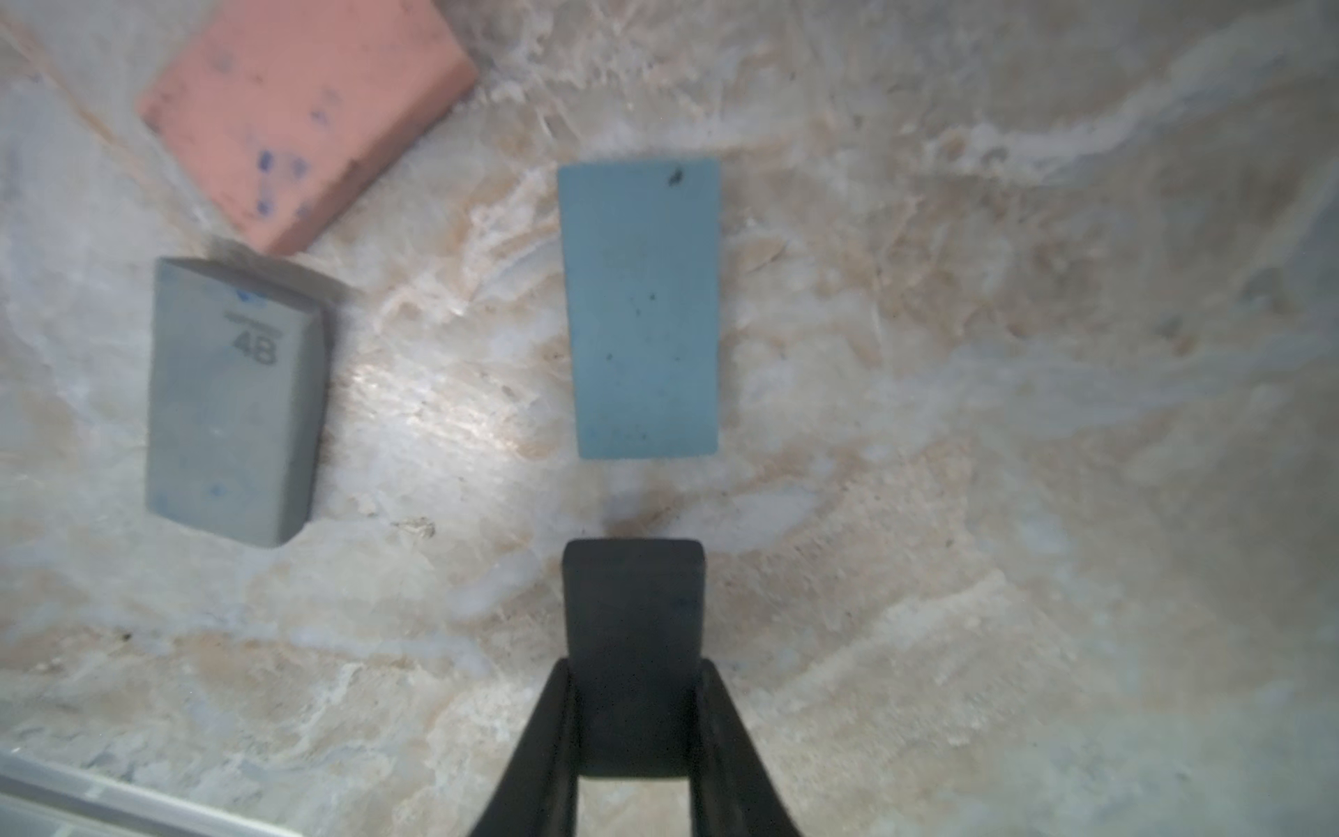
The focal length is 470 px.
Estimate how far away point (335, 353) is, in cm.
8.8
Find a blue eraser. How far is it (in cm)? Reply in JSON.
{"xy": [642, 309], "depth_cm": 7.6}
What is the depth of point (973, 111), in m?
0.08
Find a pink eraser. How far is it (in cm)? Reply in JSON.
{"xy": [305, 116], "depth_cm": 6.8}
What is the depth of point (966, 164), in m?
0.08
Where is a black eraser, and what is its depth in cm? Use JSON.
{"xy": [633, 624], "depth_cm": 8.1}
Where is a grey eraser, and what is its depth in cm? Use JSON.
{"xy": [232, 399], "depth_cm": 8.1}
